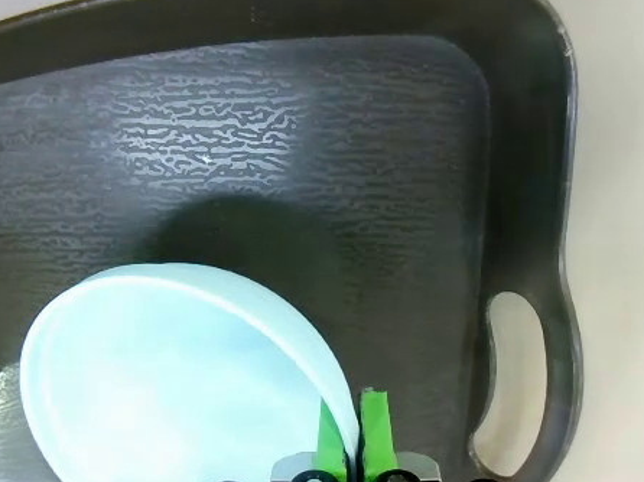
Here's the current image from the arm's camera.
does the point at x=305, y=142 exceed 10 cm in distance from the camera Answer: Yes.
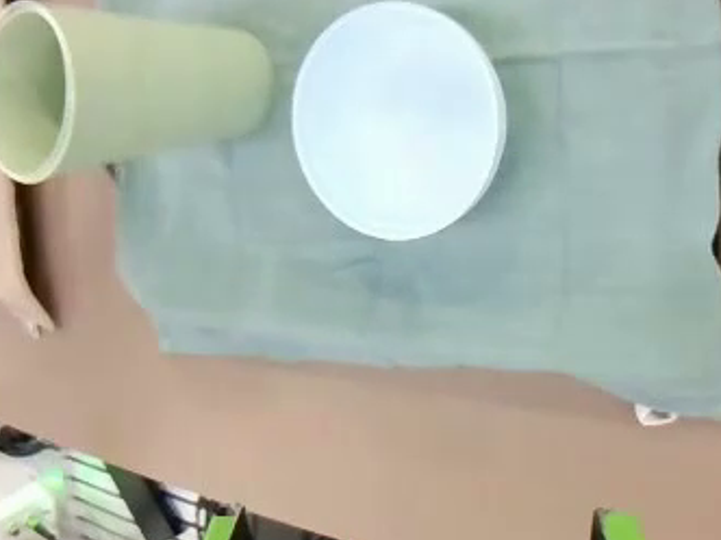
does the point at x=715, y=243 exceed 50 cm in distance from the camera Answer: No.
